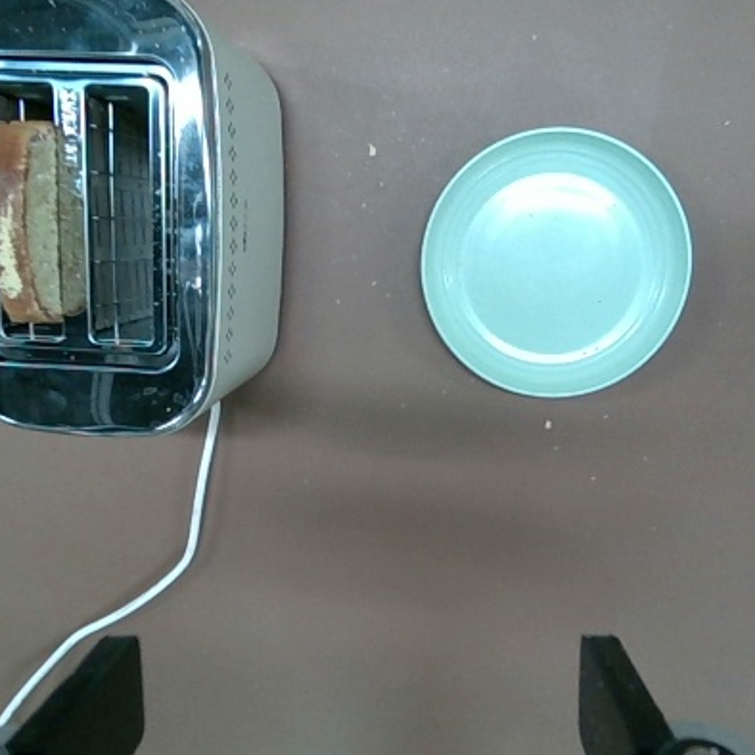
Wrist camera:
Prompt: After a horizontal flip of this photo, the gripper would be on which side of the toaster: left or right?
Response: left

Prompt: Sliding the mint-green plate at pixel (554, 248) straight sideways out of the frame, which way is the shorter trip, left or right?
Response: right

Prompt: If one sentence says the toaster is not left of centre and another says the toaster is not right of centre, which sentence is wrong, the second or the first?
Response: the first

